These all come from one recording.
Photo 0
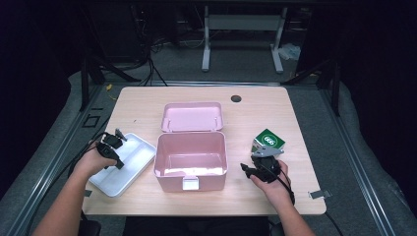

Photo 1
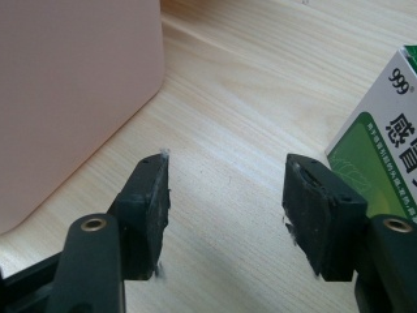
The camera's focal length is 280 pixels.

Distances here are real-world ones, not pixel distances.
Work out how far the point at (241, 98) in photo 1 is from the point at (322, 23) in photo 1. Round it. ~11 cm.
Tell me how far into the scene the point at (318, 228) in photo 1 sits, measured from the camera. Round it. ~8 cm.
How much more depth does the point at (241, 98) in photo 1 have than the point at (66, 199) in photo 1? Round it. ~4 cm.
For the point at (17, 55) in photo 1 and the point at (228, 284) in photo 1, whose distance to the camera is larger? The point at (228, 284) in photo 1.
